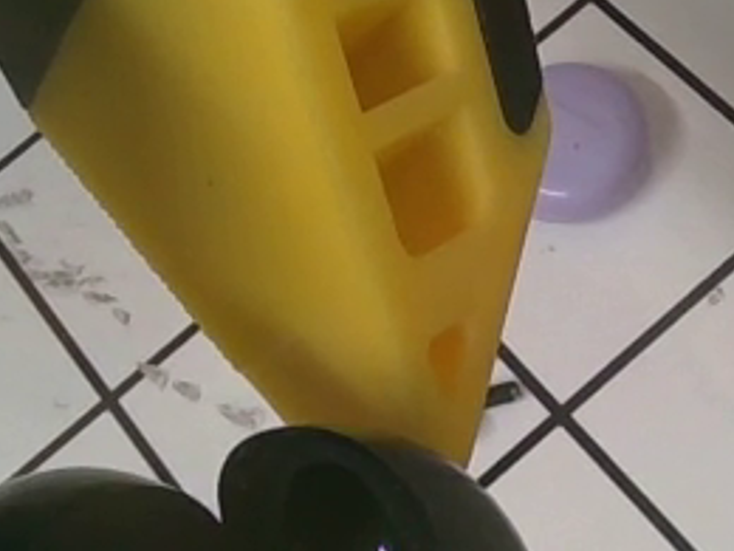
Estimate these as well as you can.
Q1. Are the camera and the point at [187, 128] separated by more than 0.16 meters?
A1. no

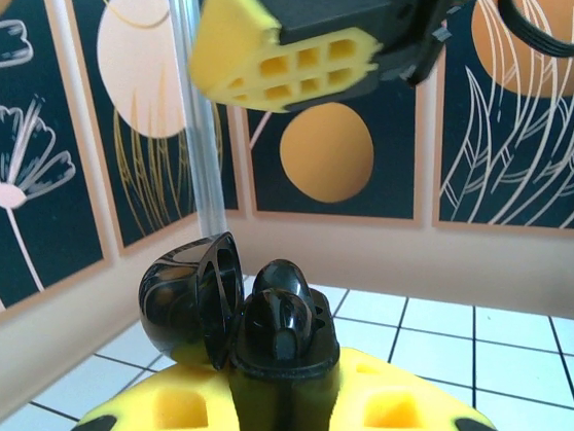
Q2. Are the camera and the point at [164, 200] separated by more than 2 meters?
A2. no

